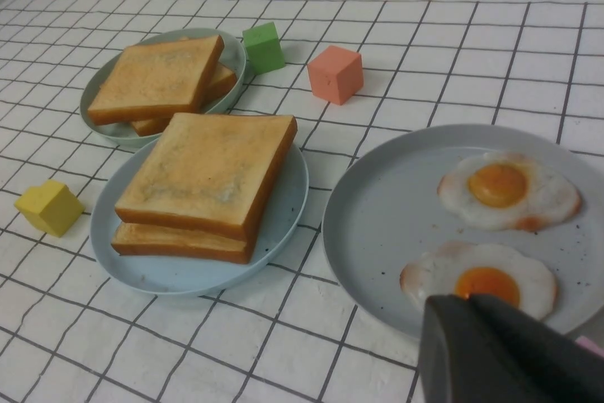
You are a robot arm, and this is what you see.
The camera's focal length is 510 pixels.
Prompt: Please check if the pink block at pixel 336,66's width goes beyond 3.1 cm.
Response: Yes

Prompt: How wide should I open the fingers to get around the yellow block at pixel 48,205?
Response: The true width of the yellow block at pixel 48,205 is 4.9 cm.

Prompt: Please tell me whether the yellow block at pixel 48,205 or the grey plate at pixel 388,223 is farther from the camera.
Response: Of the yellow block at pixel 48,205 and the grey plate at pixel 388,223, the more remote from the camera is the yellow block.

